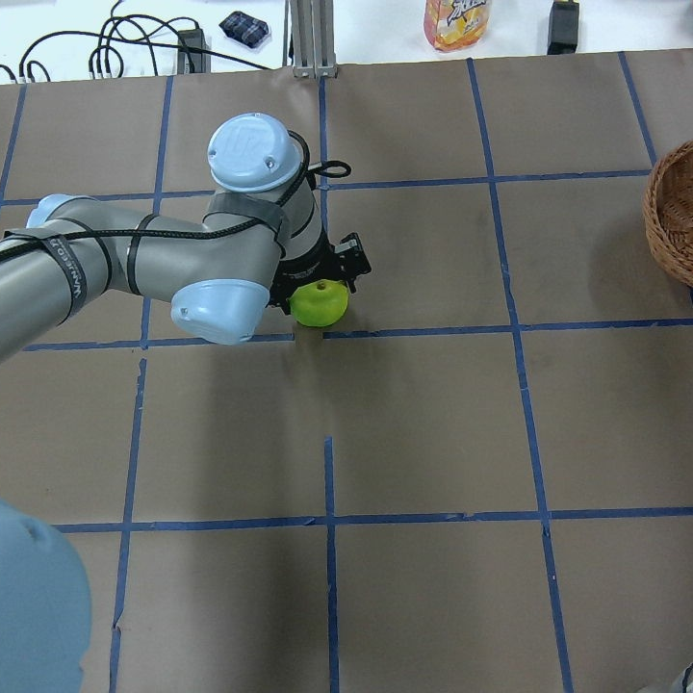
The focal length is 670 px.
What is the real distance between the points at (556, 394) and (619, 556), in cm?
19.9
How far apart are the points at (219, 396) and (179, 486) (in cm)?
12.4
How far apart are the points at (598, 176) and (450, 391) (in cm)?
39.8
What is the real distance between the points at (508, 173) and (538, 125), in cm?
9.6
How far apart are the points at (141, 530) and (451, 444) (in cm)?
38.6
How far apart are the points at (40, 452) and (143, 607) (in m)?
0.233
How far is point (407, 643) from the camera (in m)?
0.723
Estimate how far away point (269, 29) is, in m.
1.224
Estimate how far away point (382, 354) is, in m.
0.868
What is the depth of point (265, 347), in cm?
88.0
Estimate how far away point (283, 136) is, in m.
0.574
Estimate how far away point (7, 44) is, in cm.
124.5
